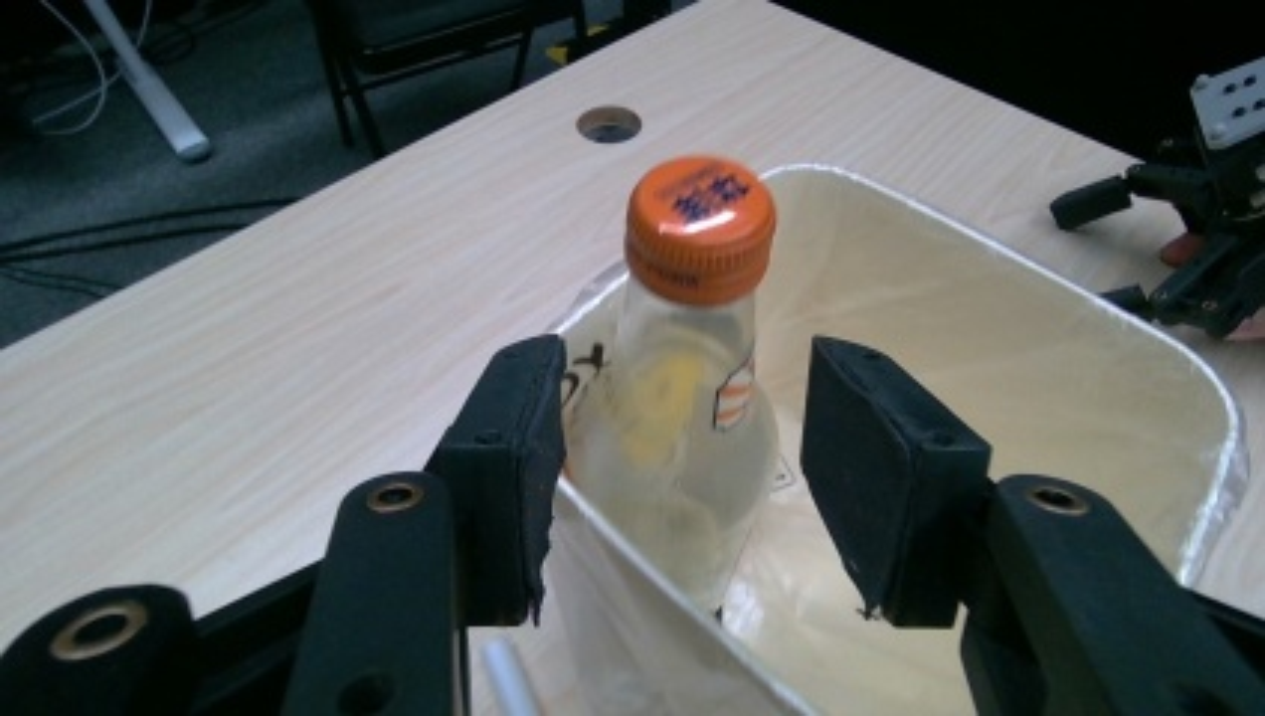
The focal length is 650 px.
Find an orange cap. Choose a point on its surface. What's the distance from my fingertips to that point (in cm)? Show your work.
Where the fingertips would meet: at (687, 401), depth ≈ 11.4 cm
Orange cap: at (699, 204), depth ≈ 11.8 cm
Forward = object depth − fingertip depth = 11.8 − 11.4 = 0.4 cm
Right of the fingertips ≈ 0.3 cm
Down from the fingertips ≈ -3.6 cm
Distance = √(forward² + right² + down²) = √(0.4² + 0.3² + (-3.6)²) = 3.6 cm
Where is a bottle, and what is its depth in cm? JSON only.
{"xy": [669, 422], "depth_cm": 15.0}
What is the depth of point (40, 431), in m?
0.329
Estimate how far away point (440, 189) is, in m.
0.444
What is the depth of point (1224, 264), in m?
0.322
